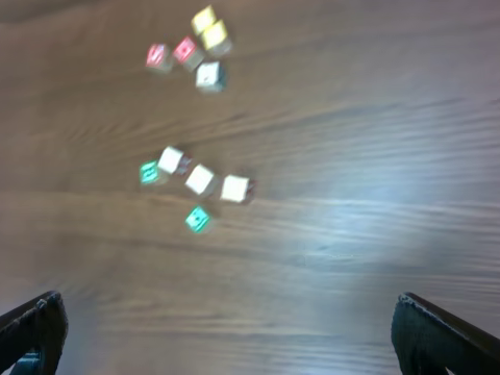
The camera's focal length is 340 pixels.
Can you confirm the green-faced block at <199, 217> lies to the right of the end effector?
no

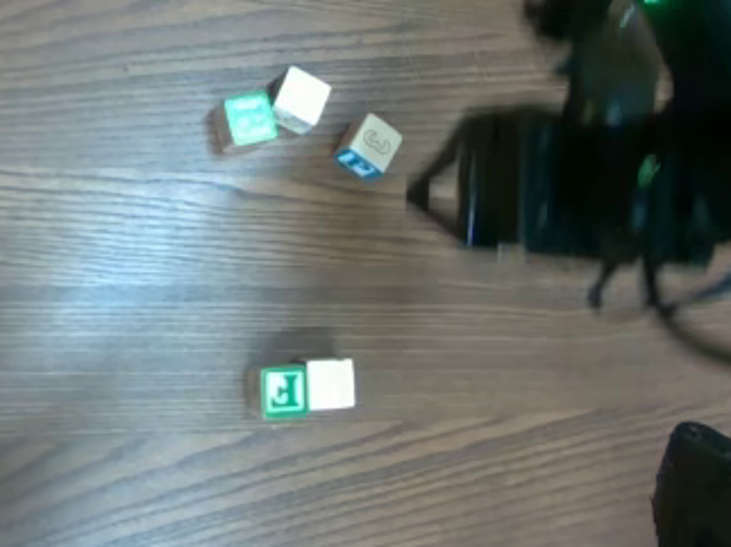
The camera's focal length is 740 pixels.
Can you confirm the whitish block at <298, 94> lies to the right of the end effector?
yes

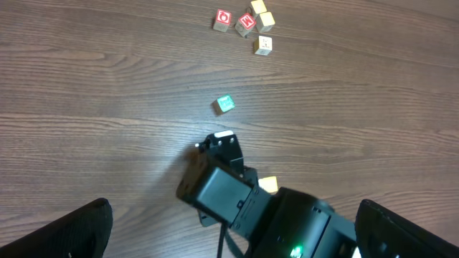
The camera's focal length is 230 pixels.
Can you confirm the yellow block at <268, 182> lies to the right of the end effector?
yes

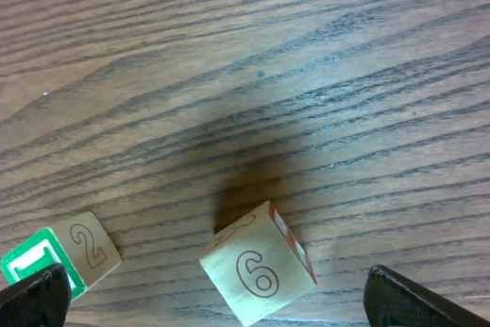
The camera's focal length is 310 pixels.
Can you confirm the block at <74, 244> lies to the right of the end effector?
no

